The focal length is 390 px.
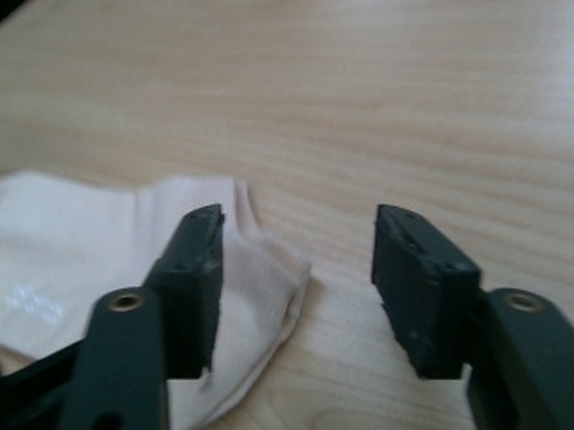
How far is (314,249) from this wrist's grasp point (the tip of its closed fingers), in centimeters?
4.4

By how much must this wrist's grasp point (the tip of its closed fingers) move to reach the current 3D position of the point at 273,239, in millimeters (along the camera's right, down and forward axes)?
(-9, 4, 48)

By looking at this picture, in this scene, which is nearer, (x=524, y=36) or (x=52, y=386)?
(x=52, y=386)

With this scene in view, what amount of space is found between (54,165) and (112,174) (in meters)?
0.059

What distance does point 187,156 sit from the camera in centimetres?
21.5

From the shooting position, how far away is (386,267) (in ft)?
0.292

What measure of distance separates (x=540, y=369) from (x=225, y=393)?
0.330 ft

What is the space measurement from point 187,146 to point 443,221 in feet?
0.471

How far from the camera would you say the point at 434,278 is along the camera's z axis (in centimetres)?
6.9

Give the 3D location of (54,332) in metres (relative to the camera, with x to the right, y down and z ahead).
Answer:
(-0.102, 0.052, 0.165)

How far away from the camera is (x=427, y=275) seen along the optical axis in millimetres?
71

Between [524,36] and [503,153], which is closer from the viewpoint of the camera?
[503,153]

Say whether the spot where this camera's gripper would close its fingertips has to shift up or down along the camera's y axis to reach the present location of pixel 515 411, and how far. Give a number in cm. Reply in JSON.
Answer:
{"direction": "down", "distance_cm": 2.3}

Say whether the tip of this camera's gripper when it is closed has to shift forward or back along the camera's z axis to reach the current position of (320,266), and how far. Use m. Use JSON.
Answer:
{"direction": "forward", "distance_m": 0.038}

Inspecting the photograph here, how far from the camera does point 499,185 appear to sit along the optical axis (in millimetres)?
148

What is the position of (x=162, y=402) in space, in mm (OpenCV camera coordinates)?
(-16, 24, 50)

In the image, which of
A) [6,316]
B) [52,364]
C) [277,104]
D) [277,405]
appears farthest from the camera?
[277,104]

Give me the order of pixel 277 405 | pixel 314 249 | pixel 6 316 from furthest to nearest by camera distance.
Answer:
pixel 6 316, pixel 314 249, pixel 277 405

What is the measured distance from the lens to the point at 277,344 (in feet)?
0.441

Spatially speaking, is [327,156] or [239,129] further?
[239,129]

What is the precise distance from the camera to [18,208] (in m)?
0.204

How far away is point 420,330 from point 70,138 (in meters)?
0.274

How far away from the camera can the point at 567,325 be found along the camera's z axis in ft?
0.207

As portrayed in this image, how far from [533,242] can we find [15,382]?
0.474ft

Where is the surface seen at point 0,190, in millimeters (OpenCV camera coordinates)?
(-160, -14, 209)

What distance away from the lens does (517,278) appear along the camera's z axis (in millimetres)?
126
